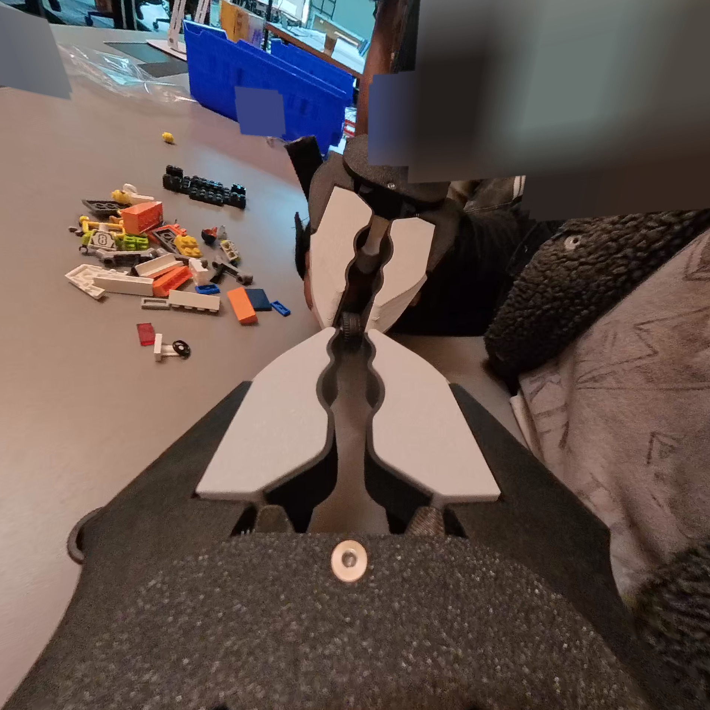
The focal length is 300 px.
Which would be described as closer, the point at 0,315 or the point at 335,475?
the point at 335,475

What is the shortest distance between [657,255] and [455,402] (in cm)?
17.5

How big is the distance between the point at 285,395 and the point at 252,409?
10 millimetres

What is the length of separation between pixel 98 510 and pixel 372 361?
126mm

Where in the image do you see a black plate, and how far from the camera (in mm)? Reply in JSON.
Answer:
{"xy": [206, 188], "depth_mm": 333}

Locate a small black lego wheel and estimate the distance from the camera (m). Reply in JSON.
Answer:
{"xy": [351, 331], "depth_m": 0.146}

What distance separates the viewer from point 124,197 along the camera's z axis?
0.253 m

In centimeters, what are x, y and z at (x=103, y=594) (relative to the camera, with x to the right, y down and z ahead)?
(-4.0, 3.8, 4.8)

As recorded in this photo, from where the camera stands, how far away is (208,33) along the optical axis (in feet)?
1.610

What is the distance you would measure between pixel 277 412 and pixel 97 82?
572 millimetres

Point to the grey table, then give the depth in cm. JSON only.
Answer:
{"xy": [74, 403], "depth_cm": 15.1}

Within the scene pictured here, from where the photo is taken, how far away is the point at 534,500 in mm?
63

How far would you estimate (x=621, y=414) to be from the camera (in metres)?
0.174

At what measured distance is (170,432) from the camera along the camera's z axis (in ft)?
0.522

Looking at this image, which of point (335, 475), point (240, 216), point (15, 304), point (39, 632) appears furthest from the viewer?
point (240, 216)

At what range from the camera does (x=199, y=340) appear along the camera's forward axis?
0.203 m

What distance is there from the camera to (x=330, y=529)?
0.514 feet

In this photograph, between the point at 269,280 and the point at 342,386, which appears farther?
the point at 269,280

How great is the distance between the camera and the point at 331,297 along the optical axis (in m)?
0.150

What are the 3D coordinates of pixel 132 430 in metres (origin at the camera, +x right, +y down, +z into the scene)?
(-0.114, 0.039, 0.153)
